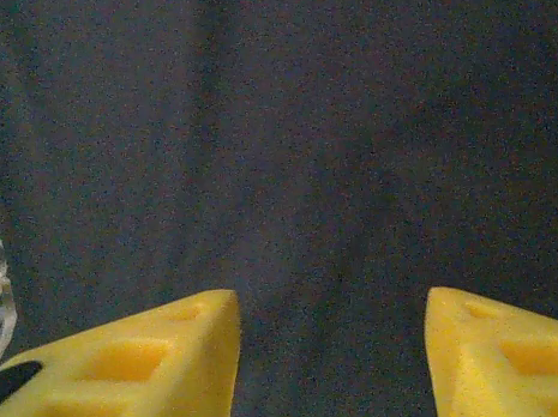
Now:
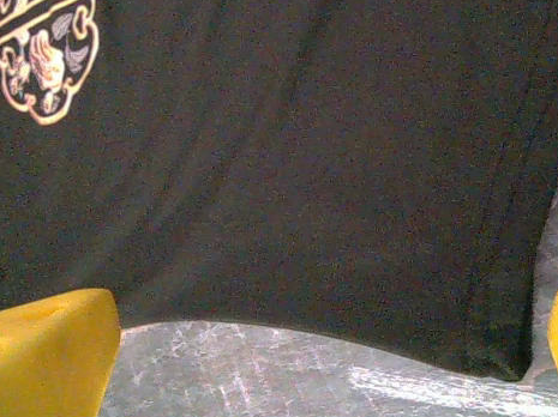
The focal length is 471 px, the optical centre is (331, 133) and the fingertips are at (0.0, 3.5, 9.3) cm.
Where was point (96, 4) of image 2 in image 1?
[4, 257]
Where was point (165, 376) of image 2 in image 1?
out of view
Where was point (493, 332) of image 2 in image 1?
out of view
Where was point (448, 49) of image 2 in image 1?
out of view
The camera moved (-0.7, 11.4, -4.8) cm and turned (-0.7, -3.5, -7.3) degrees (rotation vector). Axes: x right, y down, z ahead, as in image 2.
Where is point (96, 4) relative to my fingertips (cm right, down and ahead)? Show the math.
Same point in image 1: (4, 257)
Lens distortion: small
With the camera's turn undone = (4, 257) rotated by (0.7, 3.5, 7.3) degrees = (34, 207)
Disparity in y = 207 - 4 = 203 px
Pixels from centre = 207 - 133 = 74 px
Depth = (focal length * move down - pixels from centre * move ahead) / disparity = (471 * 11.4 - 74 * (-4.8)) / 203 = (5369.4 - (-355.2)) / 203 = 5724.6 / 203 = 28.2 cm
Right of the camera: about -14.2 cm
Down from the camera: about -7.9 cm
From the fingertips = (right, down, depth) - fingertips = (-14.2, -7.9, 28.2) - (0.0, 3.5, 9.3) = (-14.2, -11.4, 18.9) cm
Would the fingertips close on that exact spot? no
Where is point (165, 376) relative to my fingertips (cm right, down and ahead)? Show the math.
Same point in image 1: out of view, so can't triangulate
Depth by eye: about 24.1 cm
Right of the camera: about -8.6 cm
Down from the camera: about 12.6 cm
From the fingertips = (right, down, depth) - fingertips = (-8.6, 12.6, 24.1) - (0.0, 3.5, 9.3) = (-8.6, 9.1, 14.8) cm
Would the fingertips close on that exact spot? no
